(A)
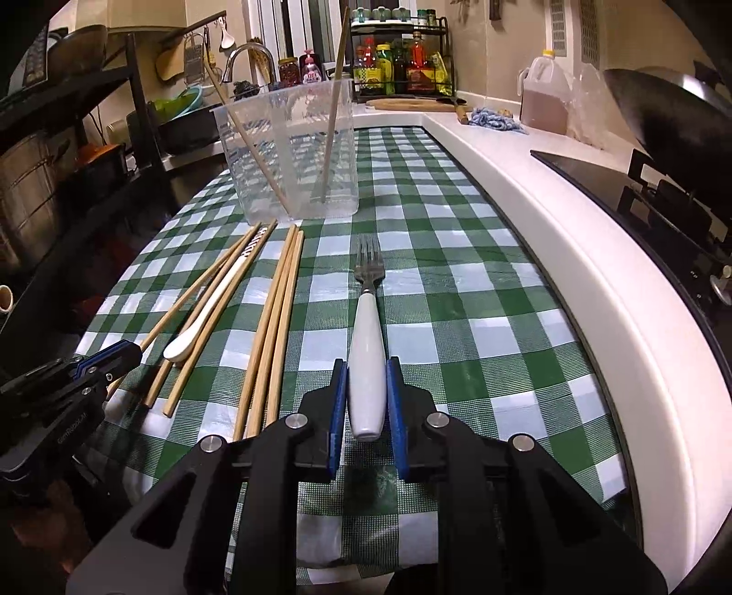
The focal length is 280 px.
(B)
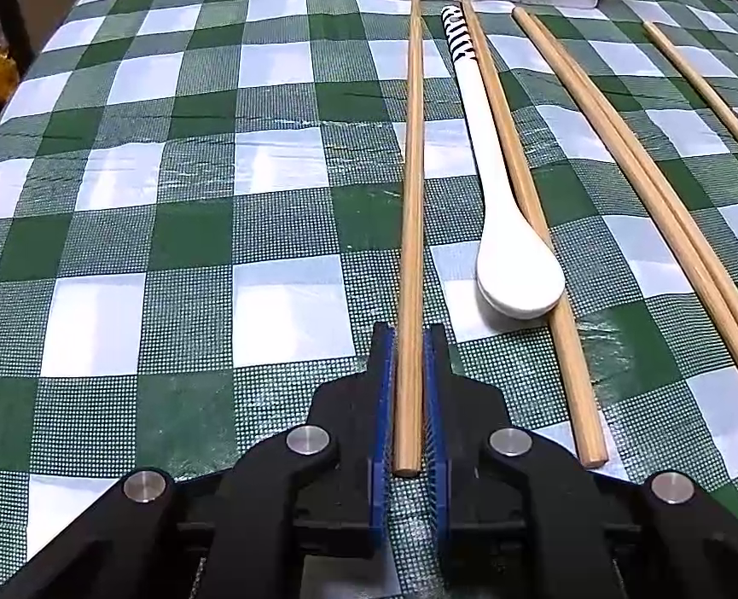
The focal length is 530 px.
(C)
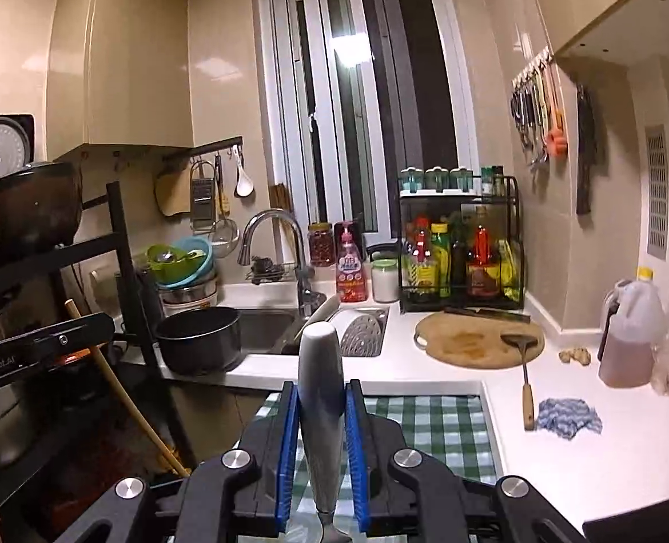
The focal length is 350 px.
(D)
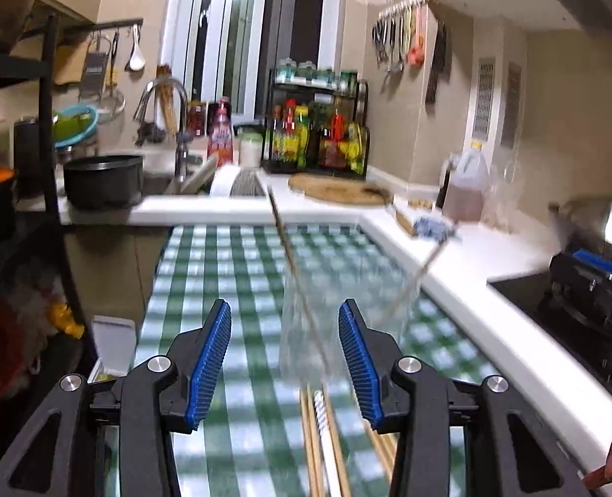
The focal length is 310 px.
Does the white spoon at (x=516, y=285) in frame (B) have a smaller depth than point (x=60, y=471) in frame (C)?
Yes
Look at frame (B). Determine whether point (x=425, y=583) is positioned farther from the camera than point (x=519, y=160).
No
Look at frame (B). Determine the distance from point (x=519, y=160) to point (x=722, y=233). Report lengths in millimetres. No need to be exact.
81mm
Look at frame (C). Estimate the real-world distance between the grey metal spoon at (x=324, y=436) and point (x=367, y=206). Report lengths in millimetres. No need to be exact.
1251mm
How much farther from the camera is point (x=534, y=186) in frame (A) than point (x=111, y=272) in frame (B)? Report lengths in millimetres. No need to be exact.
83mm
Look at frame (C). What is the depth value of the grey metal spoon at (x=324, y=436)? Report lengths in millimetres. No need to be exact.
113mm
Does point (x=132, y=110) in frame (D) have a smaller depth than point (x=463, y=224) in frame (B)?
No
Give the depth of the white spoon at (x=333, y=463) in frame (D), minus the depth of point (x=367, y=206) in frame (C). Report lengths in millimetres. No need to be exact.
-1076mm
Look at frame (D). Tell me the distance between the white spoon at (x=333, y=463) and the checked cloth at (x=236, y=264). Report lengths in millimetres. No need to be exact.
420mm
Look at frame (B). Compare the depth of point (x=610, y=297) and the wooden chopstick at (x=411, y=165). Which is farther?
The wooden chopstick at (x=411, y=165)
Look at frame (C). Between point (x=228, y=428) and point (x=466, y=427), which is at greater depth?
Point (x=228, y=428)
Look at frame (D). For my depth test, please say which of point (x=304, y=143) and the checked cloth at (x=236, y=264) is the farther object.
Point (x=304, y=143)
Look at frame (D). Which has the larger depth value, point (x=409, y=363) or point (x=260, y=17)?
Point (x=260, y=17)
